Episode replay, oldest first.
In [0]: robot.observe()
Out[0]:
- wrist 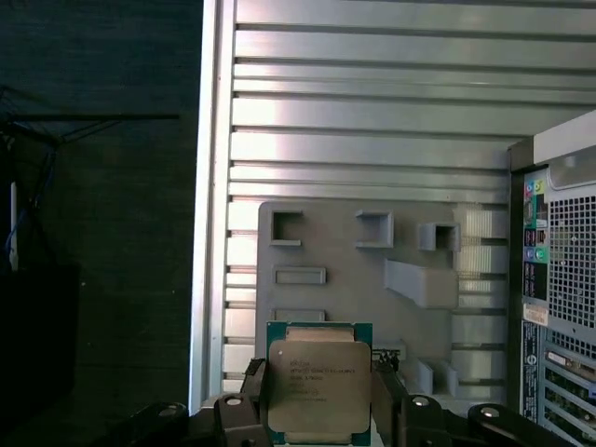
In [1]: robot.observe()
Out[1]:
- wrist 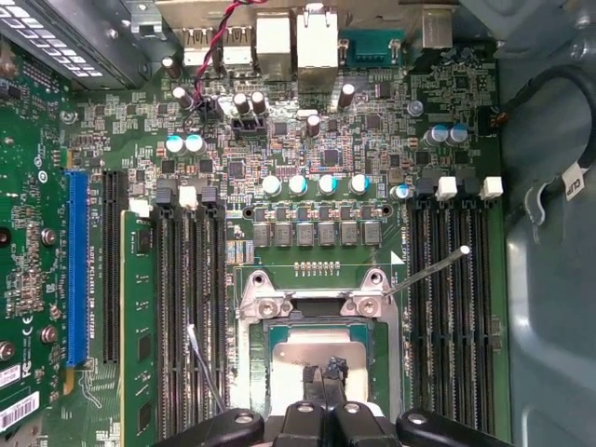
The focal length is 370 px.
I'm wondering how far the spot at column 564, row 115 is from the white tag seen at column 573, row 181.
2.5 centimeters
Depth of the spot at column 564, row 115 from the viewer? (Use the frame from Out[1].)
13.8 centimeters
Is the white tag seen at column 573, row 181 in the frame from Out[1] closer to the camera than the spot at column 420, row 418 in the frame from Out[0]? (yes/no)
No
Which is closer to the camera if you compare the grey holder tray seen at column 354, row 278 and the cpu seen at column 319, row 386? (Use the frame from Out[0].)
The cpu
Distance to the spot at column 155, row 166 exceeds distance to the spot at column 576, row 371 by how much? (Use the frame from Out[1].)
4.4 centimeters
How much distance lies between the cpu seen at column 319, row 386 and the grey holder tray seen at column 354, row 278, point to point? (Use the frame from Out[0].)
26.2 centimeters
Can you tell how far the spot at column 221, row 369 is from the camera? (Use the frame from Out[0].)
41.4 centimeters
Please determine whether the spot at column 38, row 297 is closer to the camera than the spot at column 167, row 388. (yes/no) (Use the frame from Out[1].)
Yes
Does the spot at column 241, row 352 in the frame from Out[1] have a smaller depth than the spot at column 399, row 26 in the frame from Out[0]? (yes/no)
Yes
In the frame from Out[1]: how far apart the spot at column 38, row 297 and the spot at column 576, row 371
21.2 centimeters
